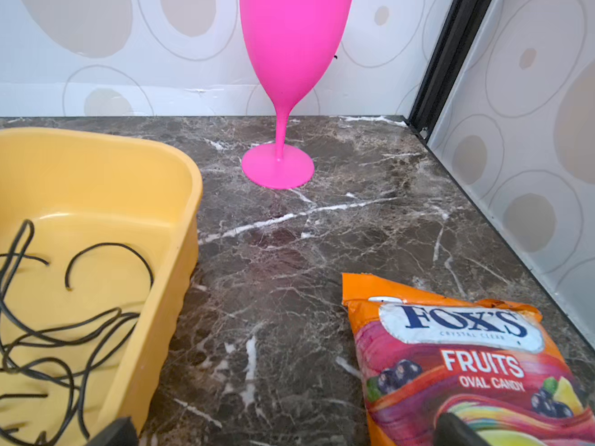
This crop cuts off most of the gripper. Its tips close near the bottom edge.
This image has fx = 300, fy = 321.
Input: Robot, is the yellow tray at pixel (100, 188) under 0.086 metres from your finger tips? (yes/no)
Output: No.
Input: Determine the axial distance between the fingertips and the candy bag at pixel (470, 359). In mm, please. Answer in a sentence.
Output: The along-axis distance from the fingertips to the candy bag at pixel (470, 359) works out to 57 millimetres.
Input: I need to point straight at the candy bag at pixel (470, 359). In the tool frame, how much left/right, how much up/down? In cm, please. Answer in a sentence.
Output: To line the gripper up with the candy bag at pixel (470, 359) in its own frame, it should move 9.9 centimetres to the right and 2.8 centimetres down.
